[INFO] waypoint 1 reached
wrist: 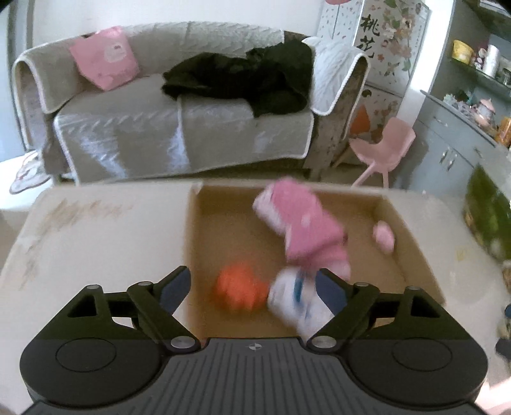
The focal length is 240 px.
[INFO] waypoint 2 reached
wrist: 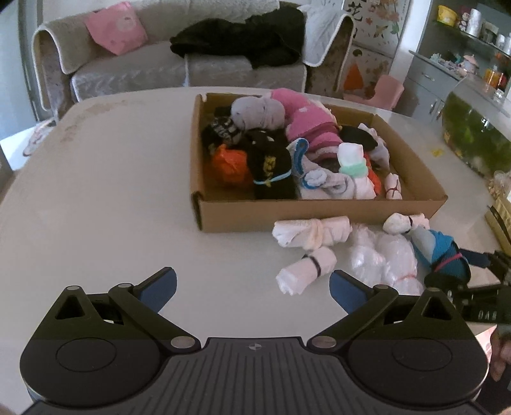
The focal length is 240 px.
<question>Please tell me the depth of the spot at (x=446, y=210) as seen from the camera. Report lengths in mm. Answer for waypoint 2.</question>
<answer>Around 309 millimeters</answer>
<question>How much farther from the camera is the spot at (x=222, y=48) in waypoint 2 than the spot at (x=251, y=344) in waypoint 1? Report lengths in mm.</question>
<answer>849 millimeters</answer>
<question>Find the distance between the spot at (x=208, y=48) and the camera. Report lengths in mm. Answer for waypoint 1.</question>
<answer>Around 1090 millimeters</answer>
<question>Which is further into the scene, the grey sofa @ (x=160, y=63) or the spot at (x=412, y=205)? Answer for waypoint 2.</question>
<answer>The grey sofa @ (x=160, y=63)</answer>
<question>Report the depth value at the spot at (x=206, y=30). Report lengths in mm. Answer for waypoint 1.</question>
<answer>Around 1027 millimeters</answer>
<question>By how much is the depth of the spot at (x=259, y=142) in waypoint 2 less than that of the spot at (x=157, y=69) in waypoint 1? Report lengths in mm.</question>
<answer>877 millimeters</answer>
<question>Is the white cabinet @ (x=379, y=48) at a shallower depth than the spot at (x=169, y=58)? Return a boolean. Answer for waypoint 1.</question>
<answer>True</answer>
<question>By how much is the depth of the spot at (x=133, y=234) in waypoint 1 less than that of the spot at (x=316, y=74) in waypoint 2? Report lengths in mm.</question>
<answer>736 millimeters</answer>
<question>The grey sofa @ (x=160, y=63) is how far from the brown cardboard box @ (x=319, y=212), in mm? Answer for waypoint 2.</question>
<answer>Around 1076 millimeters</answer>
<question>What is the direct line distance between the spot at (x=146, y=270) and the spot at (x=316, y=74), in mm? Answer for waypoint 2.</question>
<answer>Around 1216 millimeters</answer>
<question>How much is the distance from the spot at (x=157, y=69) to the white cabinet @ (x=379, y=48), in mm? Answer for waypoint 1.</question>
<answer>Around 1248 millimeters</answer>
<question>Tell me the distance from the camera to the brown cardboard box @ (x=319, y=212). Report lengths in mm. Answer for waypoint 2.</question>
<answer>Around 219 millimeters</answer>
